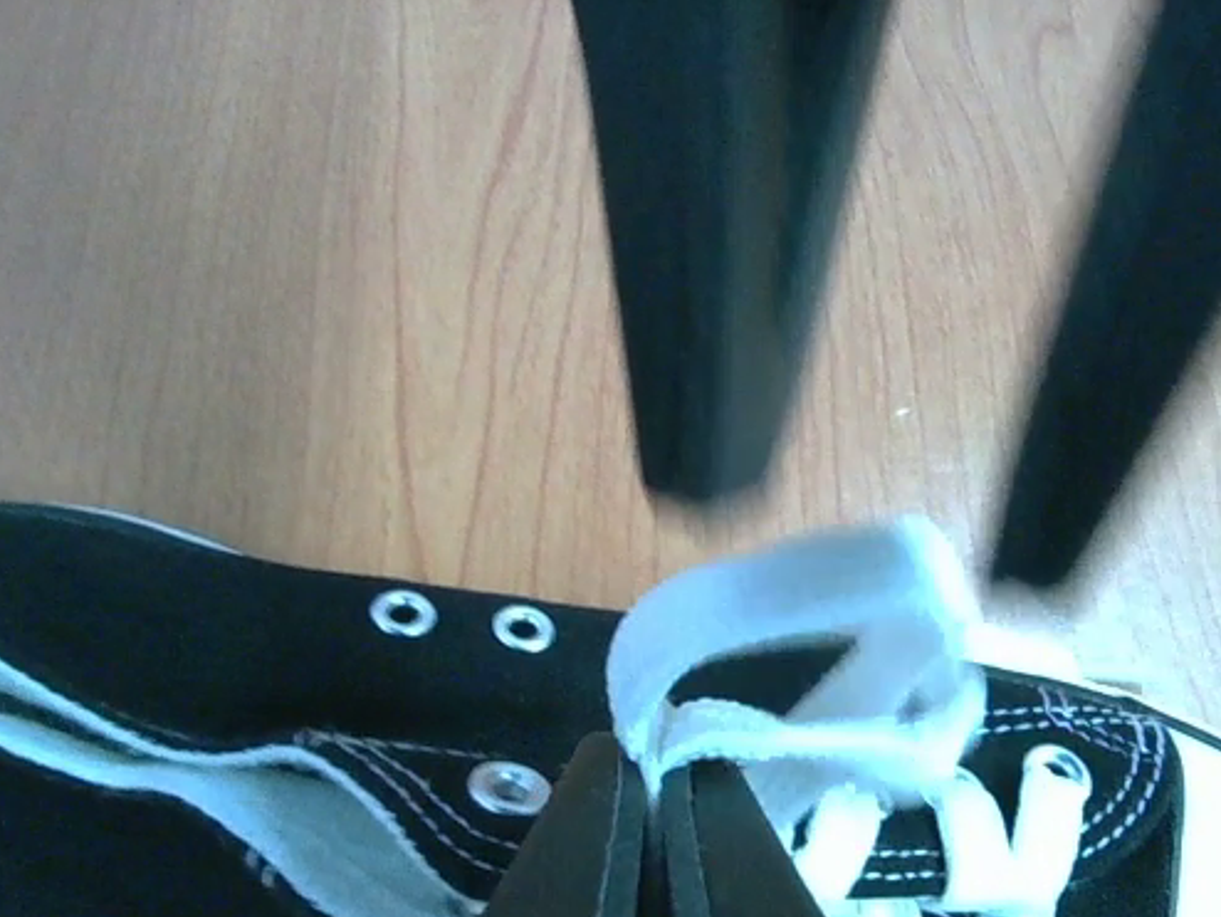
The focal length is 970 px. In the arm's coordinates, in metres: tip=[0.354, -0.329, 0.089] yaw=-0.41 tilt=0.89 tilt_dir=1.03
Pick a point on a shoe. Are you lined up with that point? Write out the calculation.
Shoe: pixel (203, 789)
Spot straight below the gripper: (655, 798)
Gap right in the picture ≈ -0.050 m
Gap up in the picture ≈ 0.002 m
Picture right, in the arm's axes = (cos(yaw), sin(yaw)) = (cos(-0.41), sin(-0.41)) = (0.917, -0.399)
Picture up, in the arm's axes = (-sin(yaw), cos(yaw)) = (0.399, 0.917)
Move = gap right × picture right + gap up × picture up = -0.050 × (0.917, -0.399) + 0.002 × (0.399, 0.917) = (-0.045, 0.022) m
New position = tip + move = (0.354, -0.329) + (-0.045, 0.022) = (0.309, -0.307) m
Length of the move = √((-0.045)² + 0.022²) = 0.050 m
Lined up (within 0.02 m)? 0.050 ≥ 0.02, so no
